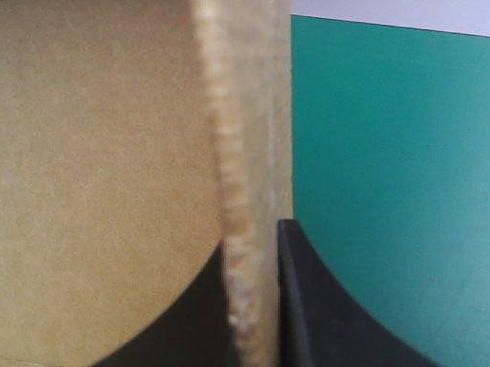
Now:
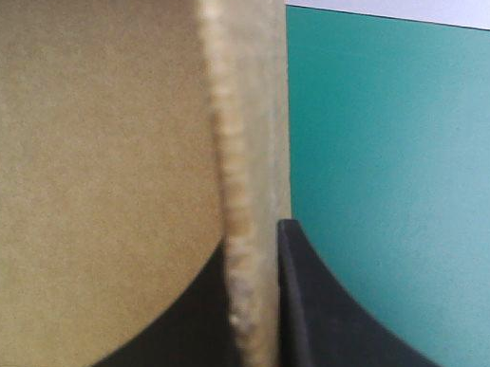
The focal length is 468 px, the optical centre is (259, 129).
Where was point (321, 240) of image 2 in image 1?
[408, 209]
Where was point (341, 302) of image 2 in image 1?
on the gripper
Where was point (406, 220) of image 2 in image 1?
[483, 195]
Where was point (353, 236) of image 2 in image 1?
[436, 207]
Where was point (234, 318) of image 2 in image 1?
on the gripper
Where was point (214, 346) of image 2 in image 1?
on the gripper
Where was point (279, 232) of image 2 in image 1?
on the gripper
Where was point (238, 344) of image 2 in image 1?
on the gripper
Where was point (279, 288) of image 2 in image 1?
on the gripper
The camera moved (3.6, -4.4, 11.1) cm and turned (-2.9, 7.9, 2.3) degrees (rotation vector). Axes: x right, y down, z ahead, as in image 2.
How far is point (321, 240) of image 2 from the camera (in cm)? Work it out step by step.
Same point in image 1: (408, 209)
Lens distortion: small
With the camera's turn undone = (408, 209) rotated by (2.9, -7.9, -2.3) degrees = (341, 178)
Disparity in y = 178 - 240 = -62 px
Pixels from centre = 178 - 129 = 49 px
Depth = (focal length × move down - pixels from centre × move ahead) / disparity = (468 × (-4.4) - 49 × 11.1) / (-62) = (-2059.2 - 543.9) / (-62) = -2603.1 / (-62) = 42.0 cm
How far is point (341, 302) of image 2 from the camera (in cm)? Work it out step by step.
Same point in image 1: it moves with the camera, so can't triangulate
Estimated depth ≈ 8.2 cm
